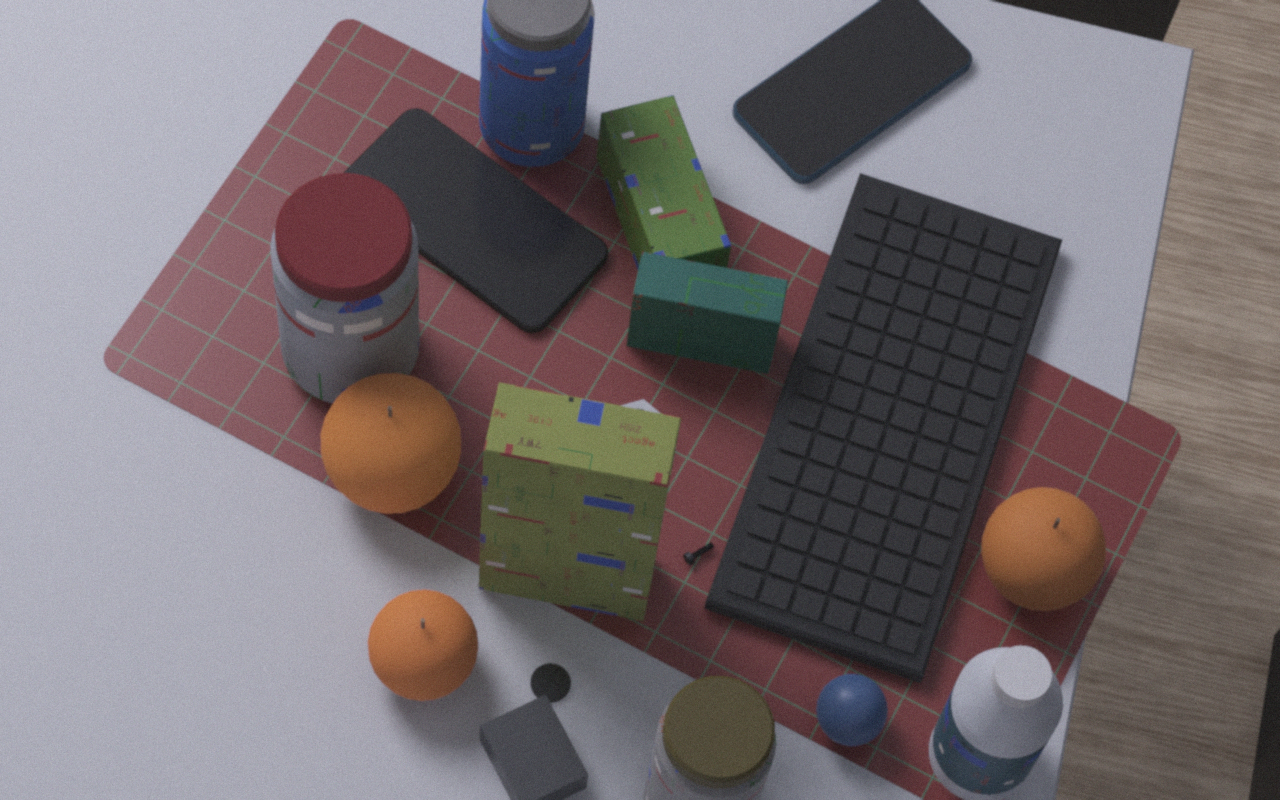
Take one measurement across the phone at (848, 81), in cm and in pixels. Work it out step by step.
Actual span ≈ 7.2 cm
Endpoints: (820, 41), (884, 130)
Span in pixels = √((884 − 820)² + (130 − 41)²) = 110 px
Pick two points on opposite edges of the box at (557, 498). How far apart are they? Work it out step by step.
Actual span ≈ 9.6 cm
Endpoints: (482, 484), (662, 519)
Span in pixels = √((662 − 482)² + (519 − 484)²) = 183 px
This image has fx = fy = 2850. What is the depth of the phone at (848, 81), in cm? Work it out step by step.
Depth = focal length × actual span ÷ span in pixels = 2850 × 7.2 ÷ 110 = 186.5 cm
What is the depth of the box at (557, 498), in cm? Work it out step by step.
Depth = focal length × actual span ÷ span in pixels = 2850 × 9.6 ÷ 183 = 149.5 cm
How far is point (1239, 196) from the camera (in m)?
2.798
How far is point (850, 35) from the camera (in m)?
1.793
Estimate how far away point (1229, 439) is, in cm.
268.2
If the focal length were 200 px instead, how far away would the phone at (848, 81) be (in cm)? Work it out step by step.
Depth = focal length × actual span ÷ span in pixels = 200 × 7.2 ÷ 110 = 13.1 cm
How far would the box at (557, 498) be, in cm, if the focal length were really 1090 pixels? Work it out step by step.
Depth = focal length × actual span ÷ span in pixels = 1090 × 9.6 ÷ 183 = 57.2 cm
